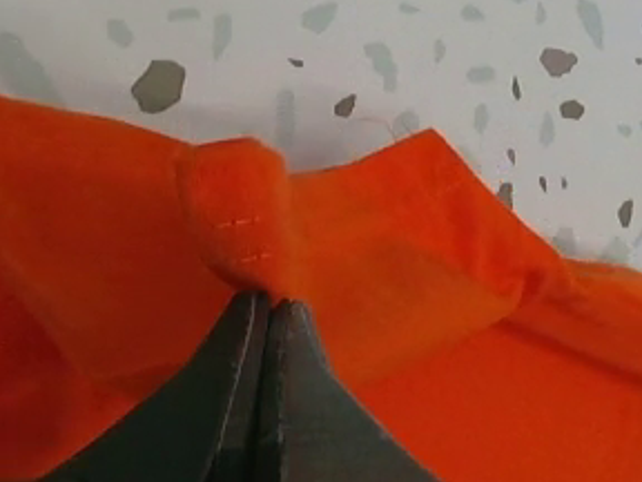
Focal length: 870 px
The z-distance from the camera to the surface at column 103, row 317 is 9 inches.
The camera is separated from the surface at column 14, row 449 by 9 inches.
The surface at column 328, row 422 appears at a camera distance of 4 inches.
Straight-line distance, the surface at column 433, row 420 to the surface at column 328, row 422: 9 inches.
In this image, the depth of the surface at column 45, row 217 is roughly 9 inches.
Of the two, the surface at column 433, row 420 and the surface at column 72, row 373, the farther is the surface at column 433, row 420.
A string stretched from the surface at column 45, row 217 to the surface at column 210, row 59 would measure 3 inches.
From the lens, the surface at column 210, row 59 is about 11 inches away.
